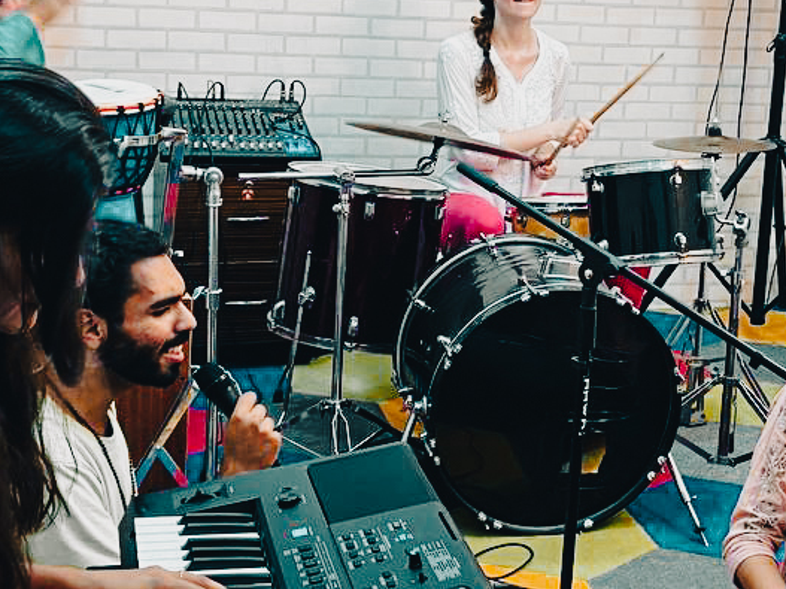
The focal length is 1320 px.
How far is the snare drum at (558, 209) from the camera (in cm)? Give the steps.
Edges: (505, 215), (588, 214)
Physical span ≈ 26.0 cm
Span in pixels = √((588 - 505)² + (215 - 214)²) = 83 px
Depth = focal length · physical span / span in pixels = 1320 · 26.0 / 83 = 413.5 cm
